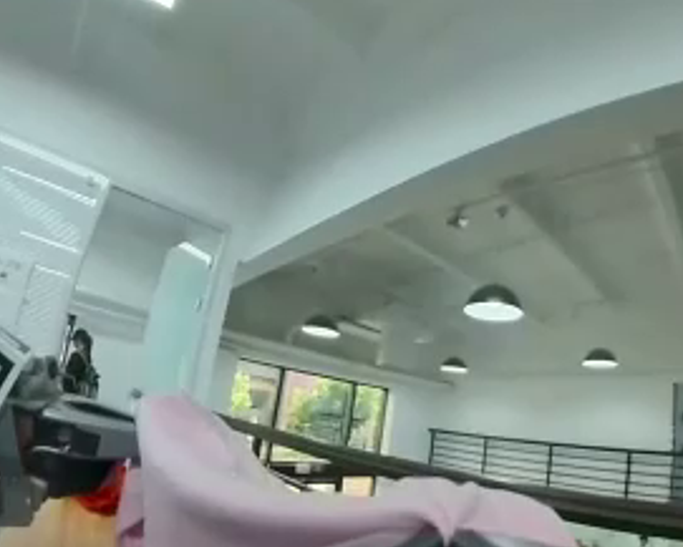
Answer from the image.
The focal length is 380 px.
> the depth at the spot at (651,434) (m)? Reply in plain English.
Its depth is about 4.52 m.
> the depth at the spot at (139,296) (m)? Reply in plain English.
Its depth is about 2.99 m.
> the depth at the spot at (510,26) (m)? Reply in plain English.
Its depth is about 1.64 m.
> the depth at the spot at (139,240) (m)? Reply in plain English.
Its depth is about 2.99 m.
